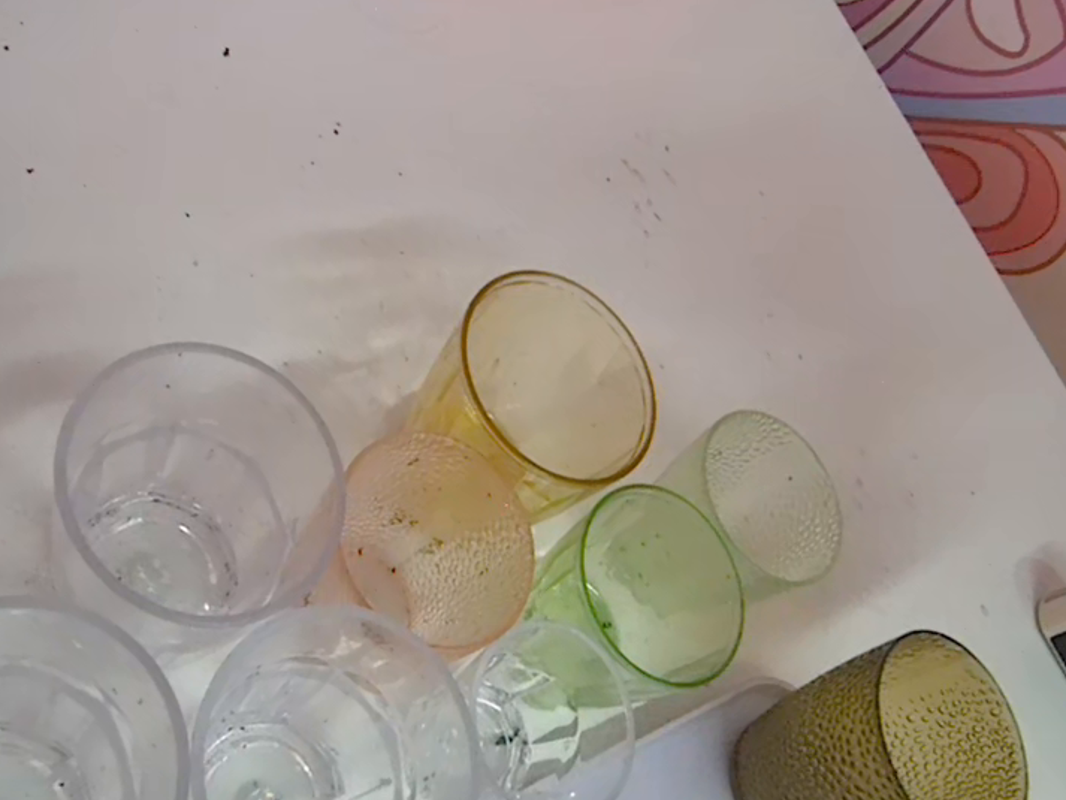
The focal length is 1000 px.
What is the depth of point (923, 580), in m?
0.56
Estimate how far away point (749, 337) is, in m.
0.57
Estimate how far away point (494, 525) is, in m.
0.36
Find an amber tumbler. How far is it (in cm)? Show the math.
Position in the image: (875, 769)
Opposite edges: (734, 753), (1020, 738)
Span in pixels = sqrt((1020 - 734)**2 + (753 - 738)**2) = 286 px
True span ~ 10.9 cm
Distance = focal length * true span / span in pixels = 1000 * 10.9 / 286 = 38.1 cm
